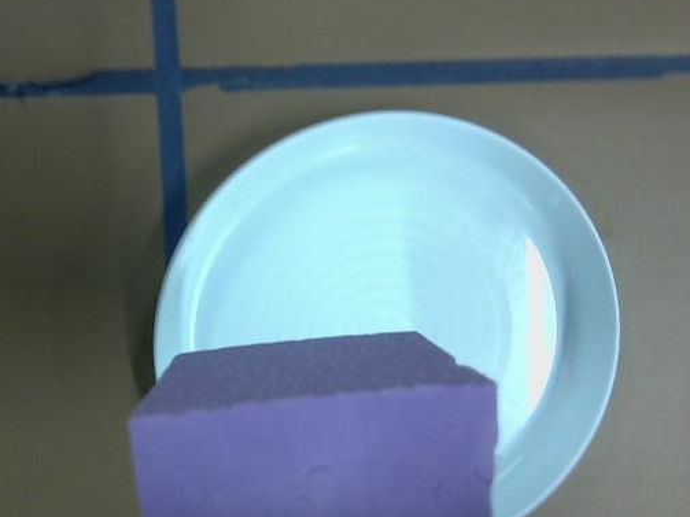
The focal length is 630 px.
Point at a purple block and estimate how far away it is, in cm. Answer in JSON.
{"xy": [314, 473], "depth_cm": 10.8}
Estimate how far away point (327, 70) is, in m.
0.254
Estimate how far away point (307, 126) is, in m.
0.255
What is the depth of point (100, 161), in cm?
25.3
